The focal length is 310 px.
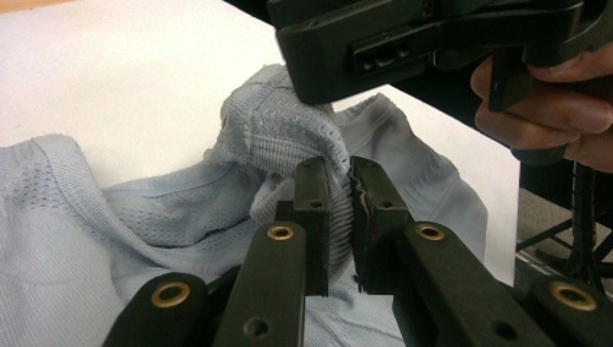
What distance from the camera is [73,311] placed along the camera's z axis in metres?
0.101

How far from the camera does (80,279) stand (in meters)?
0.112

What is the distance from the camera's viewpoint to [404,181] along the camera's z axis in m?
0.234

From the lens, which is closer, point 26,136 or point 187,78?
point 26,136

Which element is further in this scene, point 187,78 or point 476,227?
point 187,78

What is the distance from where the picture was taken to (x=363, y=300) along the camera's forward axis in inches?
7.60

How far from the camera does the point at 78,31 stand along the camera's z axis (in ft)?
1.004

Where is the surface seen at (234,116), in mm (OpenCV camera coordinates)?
(-31, -25, 138)

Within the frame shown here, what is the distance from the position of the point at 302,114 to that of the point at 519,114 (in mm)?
115

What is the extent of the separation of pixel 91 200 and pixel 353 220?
0.121m

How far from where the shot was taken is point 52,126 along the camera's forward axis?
22.2 cm

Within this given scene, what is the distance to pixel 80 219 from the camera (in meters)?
0.138

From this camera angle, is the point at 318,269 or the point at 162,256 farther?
the point at 162,256

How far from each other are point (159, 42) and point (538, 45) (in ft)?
1.133

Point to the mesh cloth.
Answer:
[109,239]

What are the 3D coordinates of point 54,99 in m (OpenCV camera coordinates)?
(-0.194, -0.058, 0.240)

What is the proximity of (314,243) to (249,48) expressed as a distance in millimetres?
335

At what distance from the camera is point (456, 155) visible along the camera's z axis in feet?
1.074
